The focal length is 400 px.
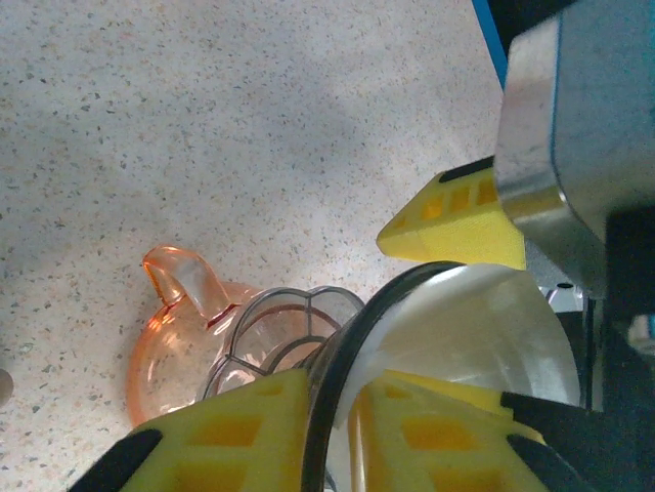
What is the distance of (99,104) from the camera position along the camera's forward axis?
0.712ft

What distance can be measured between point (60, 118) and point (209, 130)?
81 millimetres

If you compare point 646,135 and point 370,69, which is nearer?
point 646,135

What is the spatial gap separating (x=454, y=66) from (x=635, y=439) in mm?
451

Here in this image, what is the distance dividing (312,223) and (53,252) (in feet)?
0.534

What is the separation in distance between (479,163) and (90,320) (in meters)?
0.197

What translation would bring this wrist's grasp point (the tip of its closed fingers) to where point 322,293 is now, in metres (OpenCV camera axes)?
(-0.003, -0.012, 0.088)

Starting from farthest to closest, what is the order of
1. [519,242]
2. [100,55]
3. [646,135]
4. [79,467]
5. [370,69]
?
[370,69] > [100,55] > [79,467] > [519,242] > [646,135]

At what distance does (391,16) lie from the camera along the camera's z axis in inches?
15.38

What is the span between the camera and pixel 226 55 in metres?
0.271

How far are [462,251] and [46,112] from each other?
8.39 inches

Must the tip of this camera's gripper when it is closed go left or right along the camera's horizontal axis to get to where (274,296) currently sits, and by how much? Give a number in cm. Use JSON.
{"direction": "left", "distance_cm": 2.3}

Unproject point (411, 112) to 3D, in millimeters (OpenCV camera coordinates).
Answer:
(83, -131, 391)

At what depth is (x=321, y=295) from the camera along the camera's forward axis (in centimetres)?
18.0

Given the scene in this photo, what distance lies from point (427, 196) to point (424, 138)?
0.876 feet

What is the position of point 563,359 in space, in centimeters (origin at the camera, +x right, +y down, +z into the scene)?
(7.5, 3.6, 12.5)

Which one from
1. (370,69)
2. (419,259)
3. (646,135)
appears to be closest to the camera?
(646,135)

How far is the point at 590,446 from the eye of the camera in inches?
3.33

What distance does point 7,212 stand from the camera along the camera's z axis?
0.186 meters

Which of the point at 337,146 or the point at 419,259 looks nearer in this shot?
the point at 419,259

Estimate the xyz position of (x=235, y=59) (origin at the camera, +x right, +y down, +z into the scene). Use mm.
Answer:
(-63, -128, 275)

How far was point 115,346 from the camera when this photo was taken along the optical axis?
207 mm

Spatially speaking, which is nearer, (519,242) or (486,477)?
(486,477)

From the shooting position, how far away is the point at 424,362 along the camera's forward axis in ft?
0.381

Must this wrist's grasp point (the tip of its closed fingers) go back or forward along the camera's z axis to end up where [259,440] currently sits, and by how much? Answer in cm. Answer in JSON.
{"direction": "back", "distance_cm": 3.1}

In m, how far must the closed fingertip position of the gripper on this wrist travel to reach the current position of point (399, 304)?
0.026

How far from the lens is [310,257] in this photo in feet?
0.962
